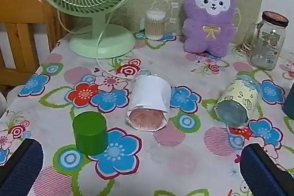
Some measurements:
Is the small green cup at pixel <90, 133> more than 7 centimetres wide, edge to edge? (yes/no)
No.

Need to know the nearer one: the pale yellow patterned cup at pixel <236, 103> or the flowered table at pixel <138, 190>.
The flowered table.

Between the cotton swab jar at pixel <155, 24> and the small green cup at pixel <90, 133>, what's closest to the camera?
The small green cup.

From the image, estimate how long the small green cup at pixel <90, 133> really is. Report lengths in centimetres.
6.9 centimetres.

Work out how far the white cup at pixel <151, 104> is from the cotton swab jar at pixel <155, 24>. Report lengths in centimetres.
34.0 centimetres.

